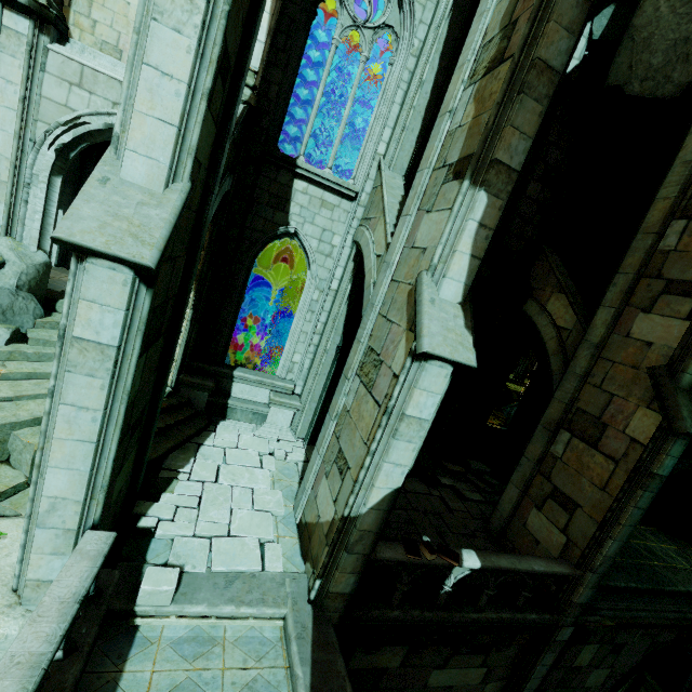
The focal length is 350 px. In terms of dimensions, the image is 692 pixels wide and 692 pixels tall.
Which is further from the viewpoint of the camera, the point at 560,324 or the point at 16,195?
the point at 560,324

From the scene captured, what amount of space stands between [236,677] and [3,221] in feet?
32.8

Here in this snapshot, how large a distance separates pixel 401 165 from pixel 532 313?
19.4ft

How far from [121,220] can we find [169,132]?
1112 millimetres

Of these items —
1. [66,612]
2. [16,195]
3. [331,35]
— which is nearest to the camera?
[66,612]

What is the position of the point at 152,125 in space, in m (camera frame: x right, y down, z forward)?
(-2.08, -2.38, 3.74)

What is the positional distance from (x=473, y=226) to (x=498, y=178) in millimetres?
709

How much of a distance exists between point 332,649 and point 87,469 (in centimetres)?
446

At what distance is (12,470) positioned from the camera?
649 centimetres

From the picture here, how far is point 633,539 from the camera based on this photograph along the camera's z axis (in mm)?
12445

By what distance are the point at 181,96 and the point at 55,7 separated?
681 cm

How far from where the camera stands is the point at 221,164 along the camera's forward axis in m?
5.54

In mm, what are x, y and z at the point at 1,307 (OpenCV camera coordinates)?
(-7698, -858, 7734)

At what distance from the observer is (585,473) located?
26.3ft

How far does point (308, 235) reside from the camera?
32.6ft

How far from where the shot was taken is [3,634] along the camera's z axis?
427 cm

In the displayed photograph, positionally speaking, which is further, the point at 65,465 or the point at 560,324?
the point at 560,324

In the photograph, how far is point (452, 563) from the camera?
640 centimetres

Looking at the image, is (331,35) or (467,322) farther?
(331,35)

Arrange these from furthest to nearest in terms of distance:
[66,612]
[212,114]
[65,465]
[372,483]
[372,483], [212,114], [65,465], [66,612]

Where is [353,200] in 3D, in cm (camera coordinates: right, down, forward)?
(20, -417, 993)

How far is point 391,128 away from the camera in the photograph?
9.47 m

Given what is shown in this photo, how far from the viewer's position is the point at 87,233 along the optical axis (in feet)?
11.2
